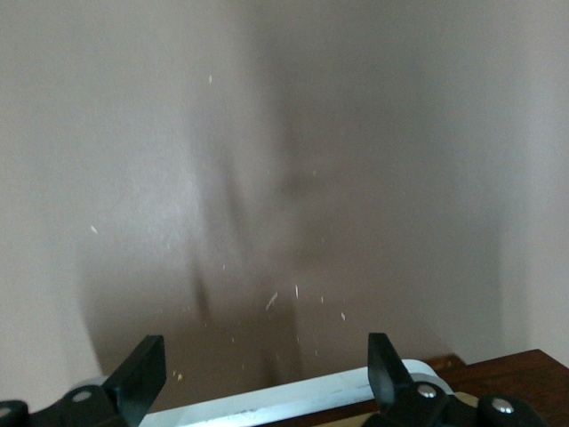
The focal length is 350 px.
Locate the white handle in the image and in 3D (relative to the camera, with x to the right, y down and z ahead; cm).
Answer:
[293,398], at (0.4, 10.3, 19.4)

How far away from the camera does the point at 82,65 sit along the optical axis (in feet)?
0.797

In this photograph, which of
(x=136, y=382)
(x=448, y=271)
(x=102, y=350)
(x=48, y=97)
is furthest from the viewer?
(x=448, y=271)

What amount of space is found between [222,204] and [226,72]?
0.324 feet

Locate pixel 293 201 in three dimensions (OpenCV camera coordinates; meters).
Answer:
(0.005, -0.013, 0.279)

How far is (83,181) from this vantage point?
0.845 ft

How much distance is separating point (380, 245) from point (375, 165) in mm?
69

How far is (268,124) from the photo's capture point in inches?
10.44

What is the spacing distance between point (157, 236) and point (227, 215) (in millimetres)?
57

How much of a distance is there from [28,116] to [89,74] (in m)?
0.054

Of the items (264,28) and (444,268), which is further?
(444,268)

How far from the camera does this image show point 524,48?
27.7cm

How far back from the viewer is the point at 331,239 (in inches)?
11.37

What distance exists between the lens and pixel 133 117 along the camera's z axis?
25.3cm

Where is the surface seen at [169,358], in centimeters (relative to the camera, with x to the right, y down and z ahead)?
(-10.1, 12.1, 29.2)

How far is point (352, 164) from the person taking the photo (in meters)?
0.279

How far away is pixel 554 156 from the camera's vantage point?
0.298 metres

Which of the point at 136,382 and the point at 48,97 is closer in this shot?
the point at 136,382
